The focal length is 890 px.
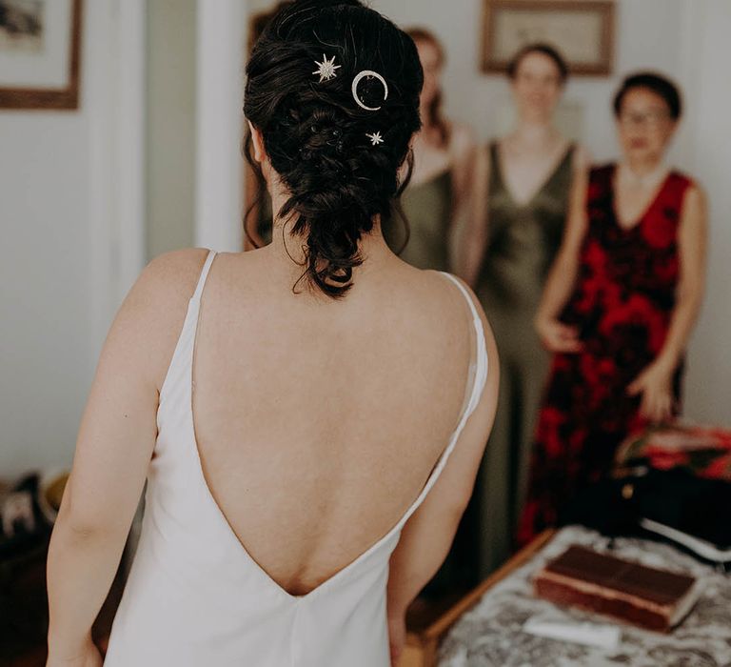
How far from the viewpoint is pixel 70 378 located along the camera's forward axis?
3.25m

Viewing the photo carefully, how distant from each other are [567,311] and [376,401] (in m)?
2.19

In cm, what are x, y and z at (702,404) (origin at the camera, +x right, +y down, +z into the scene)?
(127, 27, 336)

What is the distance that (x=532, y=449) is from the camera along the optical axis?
10.2ft

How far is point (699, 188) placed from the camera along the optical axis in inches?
114

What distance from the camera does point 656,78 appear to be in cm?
289

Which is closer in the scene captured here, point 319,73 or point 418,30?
point 319,73

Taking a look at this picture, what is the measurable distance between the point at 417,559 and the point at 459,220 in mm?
2061

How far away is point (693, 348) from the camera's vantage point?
3320 millimetres

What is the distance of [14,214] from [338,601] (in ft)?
7.49

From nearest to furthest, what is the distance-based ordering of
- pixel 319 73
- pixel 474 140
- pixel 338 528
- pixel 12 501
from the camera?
pixel 319 73 → pixel 338 528 → pixel 12 501 → pixel 474 140

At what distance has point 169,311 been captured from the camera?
0.90 m

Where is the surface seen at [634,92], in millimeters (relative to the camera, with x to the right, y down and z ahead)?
(879, -786, 2916)

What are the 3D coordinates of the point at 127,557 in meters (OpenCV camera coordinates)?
(-0.82, 0.77, 3.07)

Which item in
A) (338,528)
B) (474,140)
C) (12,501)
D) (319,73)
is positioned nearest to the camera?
(319,73)

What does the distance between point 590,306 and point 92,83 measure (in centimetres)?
193

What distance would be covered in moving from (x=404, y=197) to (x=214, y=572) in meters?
2.20

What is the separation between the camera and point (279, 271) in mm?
947

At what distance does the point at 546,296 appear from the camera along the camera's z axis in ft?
10.1

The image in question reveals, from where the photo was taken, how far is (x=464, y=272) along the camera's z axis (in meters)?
3.24

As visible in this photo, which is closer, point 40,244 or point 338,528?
point 338,528

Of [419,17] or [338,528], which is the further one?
[419,17]

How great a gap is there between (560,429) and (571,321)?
0.37 meters
